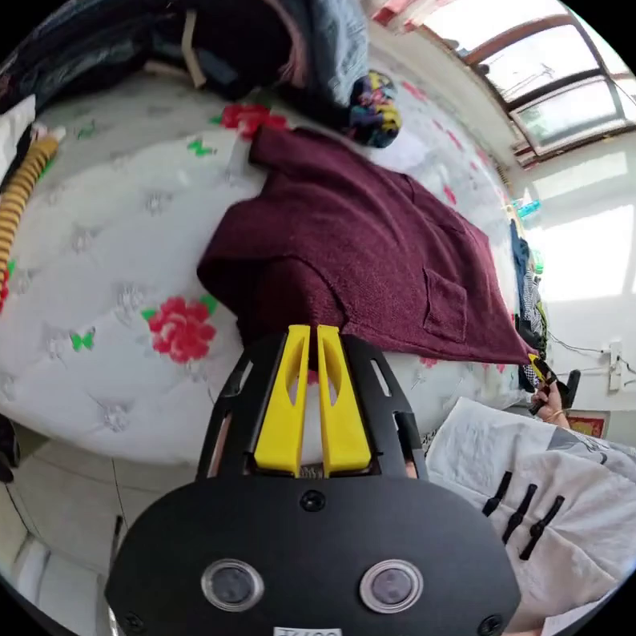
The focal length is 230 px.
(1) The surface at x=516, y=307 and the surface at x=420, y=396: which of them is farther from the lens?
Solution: I think the surface at x=516, y=307.
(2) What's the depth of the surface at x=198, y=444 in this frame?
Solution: 23.9 cm, roughly.
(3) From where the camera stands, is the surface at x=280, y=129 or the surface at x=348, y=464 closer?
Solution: Looks like the surface at x=348, y=464.
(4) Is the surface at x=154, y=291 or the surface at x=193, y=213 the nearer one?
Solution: Going with the surface at x=154, y=291.
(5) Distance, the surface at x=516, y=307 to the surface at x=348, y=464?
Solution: About 133.1 cm.
